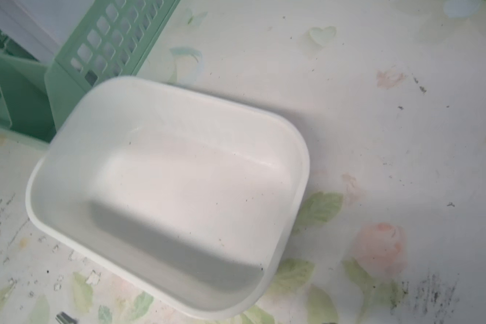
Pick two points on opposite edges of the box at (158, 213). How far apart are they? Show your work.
True size ≈ 16.8 cm
Endpoints: (123, 278), (221, 98)
Apparent size = √((221 − 123)² + (278 − 98)²) = 205 px
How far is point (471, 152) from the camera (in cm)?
24.2
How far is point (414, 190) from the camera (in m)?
0.239
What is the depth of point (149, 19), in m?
0.359
